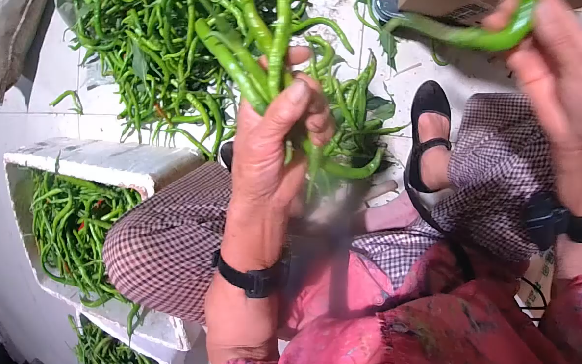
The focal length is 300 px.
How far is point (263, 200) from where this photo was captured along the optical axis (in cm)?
26.4

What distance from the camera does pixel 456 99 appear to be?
0.57 meters

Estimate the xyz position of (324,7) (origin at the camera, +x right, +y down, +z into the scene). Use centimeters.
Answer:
(6.5, -37.3, 56.5)

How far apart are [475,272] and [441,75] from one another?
1.470 ft

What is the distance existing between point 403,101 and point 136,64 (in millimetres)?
598

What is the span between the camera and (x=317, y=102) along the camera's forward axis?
0.740ft

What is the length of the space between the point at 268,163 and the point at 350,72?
447mm

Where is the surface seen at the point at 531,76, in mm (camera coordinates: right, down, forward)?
(189, -82, 171)

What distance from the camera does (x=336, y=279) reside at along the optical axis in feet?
1.21

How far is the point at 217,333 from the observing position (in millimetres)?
304

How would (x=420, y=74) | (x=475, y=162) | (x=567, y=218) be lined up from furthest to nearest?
(x=420, y=74), (x=475, y=162), (x=567, y=218)

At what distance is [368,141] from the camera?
0.63 m

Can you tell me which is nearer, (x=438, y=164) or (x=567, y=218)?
(x=567, y=218)

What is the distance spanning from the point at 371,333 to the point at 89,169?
54.3 centimetres

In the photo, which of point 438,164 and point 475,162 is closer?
point 475,162

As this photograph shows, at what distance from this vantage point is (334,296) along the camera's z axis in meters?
0.36

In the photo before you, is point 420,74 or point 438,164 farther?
point 420,74

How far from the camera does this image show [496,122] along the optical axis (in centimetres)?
37.0

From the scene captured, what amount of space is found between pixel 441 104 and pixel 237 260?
20.37 inches

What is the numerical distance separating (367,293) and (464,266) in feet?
0.41

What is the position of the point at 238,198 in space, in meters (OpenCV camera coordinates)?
(-0.046, 0.015, 0.263)

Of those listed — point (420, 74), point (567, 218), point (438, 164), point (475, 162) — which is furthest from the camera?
point (420, 74)

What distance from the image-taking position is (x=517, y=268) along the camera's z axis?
13.09 inches
